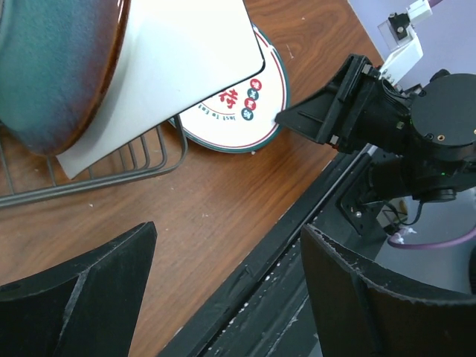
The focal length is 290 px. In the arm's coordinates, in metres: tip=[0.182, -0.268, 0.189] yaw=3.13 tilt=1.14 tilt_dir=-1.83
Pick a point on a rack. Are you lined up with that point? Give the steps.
Rack: at (136, 161)
Where the gripper would land, going straight down: (153, 240)
Gap right in the image ≈ -0.025 m
Gap up in the image ≈ 0.078 m
Image right, in the arm's axes = (cos(yaw), sin(yaw)) = (cos(3.13), sin(3.13)) = (-1.000, 0.012)
Image up, in the arm's axes = (-sin(yaw), cos(yaw)) = (-0.012, -1.000)
Move = gap right · image right + gap up · image up = -0.025 · (-1.000, 0.012) + 0.078 · (-0.012, -1.000) = (0.024, -0.078) m
Goal = tip + move = (0.182, -0.268) + (0.024, -0.078) = (0.206, -0.346) m
Distance to move = √(0.024² + (-0.078)²) = 0.082 m
Lined up (within 0.02 m)? 0.082 ≥ 0.02, so no
